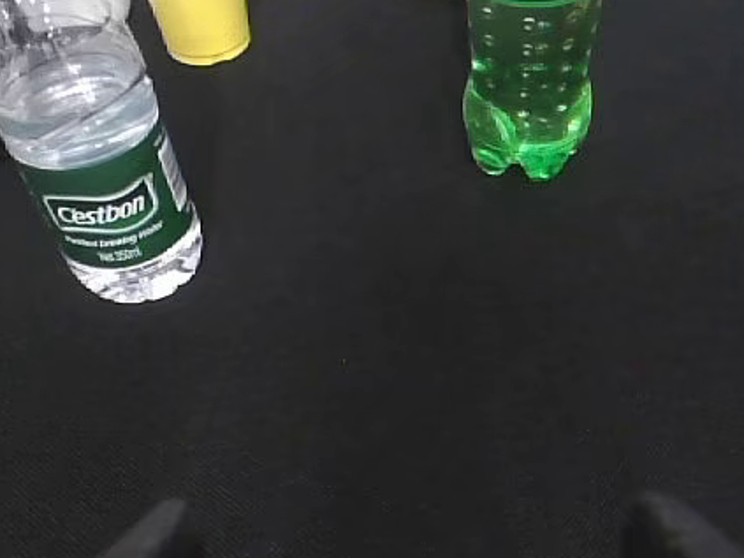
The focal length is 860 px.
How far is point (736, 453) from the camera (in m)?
0.29
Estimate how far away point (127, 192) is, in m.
0.30
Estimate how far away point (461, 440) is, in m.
0.30
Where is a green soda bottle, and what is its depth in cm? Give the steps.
Position in the image: (532, 80)
Endpoints: (467, 83), (592, 87)
Apparent size = sqrt((592 - 467)^2 + (87 - 83)^2) = 125 px
True size ≈ 5.0 cm
Depth = focal length * true size / apparent size = 860 * 5.0 / 125 = 34.4 cm
